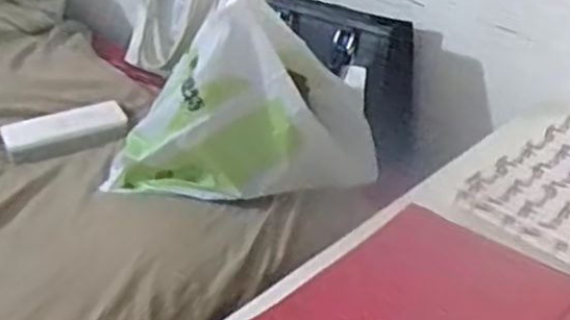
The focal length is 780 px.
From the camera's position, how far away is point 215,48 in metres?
0.876

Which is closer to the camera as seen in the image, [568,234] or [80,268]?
[568,234]

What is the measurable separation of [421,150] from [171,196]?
33.2 centimetres

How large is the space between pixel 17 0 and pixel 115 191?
69.5 centimetres

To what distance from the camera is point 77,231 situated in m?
0.955

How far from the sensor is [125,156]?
100.0cm

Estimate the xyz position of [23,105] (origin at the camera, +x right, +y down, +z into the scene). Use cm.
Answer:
(-41.5, -8.7, 127.8)

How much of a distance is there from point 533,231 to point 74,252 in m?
0.526

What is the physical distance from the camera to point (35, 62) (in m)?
1.378

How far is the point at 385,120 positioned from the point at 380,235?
0.405 m

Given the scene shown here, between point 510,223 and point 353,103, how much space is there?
40.7cm

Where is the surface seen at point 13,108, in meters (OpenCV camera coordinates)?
(-0.432, -0.082, 1.282)

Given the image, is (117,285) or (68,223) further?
(68,223)

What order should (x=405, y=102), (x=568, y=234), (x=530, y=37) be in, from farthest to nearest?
1. (x=405, y=102)
2. (x=530, y=37)
3. (x=568, y=234)

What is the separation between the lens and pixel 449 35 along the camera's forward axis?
3.346 feet

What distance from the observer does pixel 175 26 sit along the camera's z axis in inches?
50.54

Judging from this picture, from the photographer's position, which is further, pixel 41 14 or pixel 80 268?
pixel 41 14

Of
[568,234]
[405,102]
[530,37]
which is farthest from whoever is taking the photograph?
[405,102]

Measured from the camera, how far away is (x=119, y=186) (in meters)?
1.005

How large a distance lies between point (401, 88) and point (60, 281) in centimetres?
48.9

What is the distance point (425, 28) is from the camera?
1032mm

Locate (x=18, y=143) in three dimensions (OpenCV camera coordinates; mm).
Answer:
(-368, -24, 1115)

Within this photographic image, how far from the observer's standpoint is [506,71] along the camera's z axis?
0.977 meters
